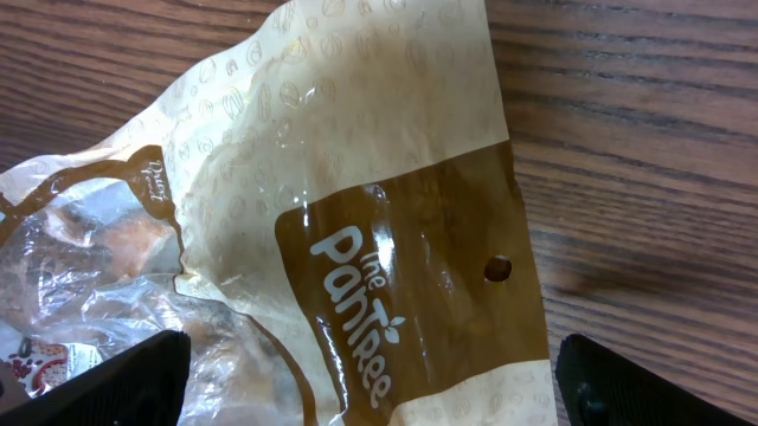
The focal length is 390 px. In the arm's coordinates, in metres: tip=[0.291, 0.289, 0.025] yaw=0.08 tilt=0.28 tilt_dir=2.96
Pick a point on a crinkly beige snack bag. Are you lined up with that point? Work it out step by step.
Crinkly beige snack bag: pixel (299, 197)
Going straight down, the gripper lands at: (383, 332)
Error right in the image ~ -0.019 m
Error up in the image ~ 0.038 m
Image right, in the arm's axes = (cos(yaw), sin(yaw)) = (cos(0.08), sin(0.08)) = (0.997, 0.080)
Image up, in the arm's axes = (-sin(yaw), cos(yaw)) = (-0.080, 0.997)
Move = error right * image right + error up * image up = -0.019 * (0.997, 0.080) + 0.038 * (-0.080, 0.997) = (-0.022, 0.036) m
Target = tip + move = (0.291, 0.289) + (-0.022, 0.036) = (0.269, 0.325) m
Distance to move = sqrt((-0.022)**2 + 0.036**2) = 0.042 m
Lined up (within 0.02 m)? 0.042 >= 0.02, so no
